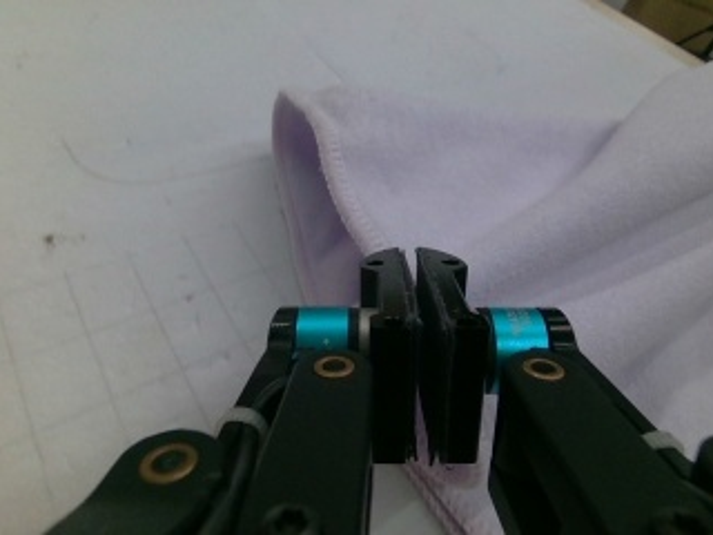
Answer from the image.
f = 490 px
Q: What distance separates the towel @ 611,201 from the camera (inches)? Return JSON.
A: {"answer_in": 7.7}
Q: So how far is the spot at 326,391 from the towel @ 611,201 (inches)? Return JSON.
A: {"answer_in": 6.9}
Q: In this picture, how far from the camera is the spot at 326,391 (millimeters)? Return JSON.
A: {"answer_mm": 66}
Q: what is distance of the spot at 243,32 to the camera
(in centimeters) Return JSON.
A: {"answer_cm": 28.4}
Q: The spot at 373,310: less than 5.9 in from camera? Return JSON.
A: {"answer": true}
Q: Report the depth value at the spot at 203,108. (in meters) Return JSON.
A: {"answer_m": 0.229}
